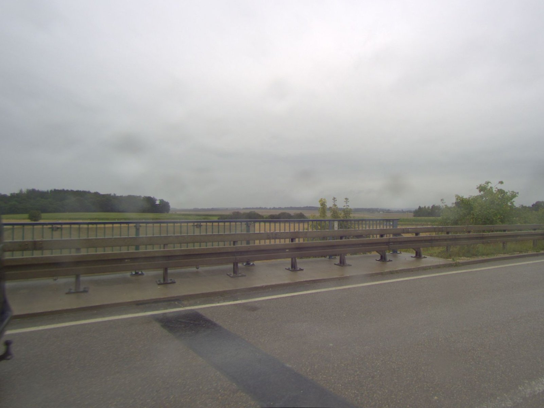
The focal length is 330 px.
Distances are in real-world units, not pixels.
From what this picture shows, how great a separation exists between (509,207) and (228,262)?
1653cm

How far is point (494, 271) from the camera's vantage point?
25.0 feet

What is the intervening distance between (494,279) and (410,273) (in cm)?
167

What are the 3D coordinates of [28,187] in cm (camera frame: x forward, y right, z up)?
(203, -140, 9)

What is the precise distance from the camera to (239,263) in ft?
24.6

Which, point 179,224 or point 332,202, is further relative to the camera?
point 332,202

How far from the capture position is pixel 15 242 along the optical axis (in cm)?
195

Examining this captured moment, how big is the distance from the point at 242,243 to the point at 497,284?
17.3 feet

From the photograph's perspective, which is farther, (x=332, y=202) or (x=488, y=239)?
(x=332, y=202)

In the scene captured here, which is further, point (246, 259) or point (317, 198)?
point (317, 198)

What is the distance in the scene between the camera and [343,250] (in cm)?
758

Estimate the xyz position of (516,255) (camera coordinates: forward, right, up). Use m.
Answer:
(9.58, 7.37, -1.50)

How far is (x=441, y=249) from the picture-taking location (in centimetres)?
1018

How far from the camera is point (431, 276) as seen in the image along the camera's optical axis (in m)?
6.88

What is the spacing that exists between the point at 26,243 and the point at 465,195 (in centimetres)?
1967

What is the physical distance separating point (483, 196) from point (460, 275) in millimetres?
12674

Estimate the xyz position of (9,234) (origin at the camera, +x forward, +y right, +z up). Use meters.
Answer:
(1.98, -1.46, -0.17)

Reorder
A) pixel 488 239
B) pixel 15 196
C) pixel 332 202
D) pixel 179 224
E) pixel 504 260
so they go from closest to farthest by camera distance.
pixel 15 196 < pixel 179 224 < pixel 504 260 < pixel 488 239 < pixel 332 202

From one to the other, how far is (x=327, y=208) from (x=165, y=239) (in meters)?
9.02

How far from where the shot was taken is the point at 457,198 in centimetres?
1742

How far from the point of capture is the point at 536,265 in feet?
27.3

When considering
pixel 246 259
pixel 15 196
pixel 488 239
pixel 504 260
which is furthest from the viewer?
pixel 488 239

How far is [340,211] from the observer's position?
1437cm
